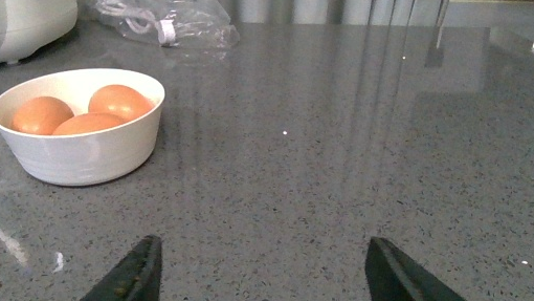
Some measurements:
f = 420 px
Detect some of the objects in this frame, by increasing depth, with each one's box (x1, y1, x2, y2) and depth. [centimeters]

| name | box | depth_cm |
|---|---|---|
| brown egg | [52, 113, 126, 135] | 27.2 |
| brown egg | [12, 96, 74, 135] | 28.8 |
| brown egg | [88, 85, 153, 122] | 31.2 |

